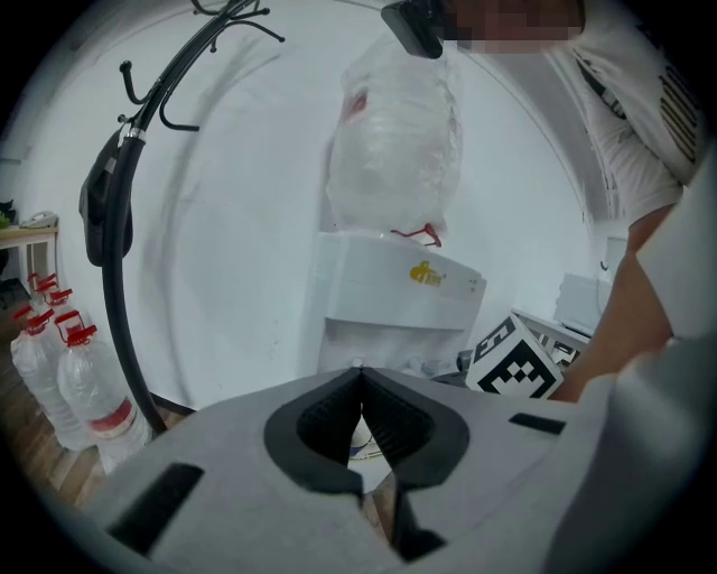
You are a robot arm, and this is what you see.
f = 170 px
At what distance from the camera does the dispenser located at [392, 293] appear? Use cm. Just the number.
22.5
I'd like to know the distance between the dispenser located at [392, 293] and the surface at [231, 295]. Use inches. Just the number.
18.6
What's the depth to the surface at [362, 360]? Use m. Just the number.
0.276
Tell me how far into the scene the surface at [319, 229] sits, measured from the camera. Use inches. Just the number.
17.9
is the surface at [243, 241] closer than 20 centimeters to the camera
no
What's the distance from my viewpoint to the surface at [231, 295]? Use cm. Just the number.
43.3
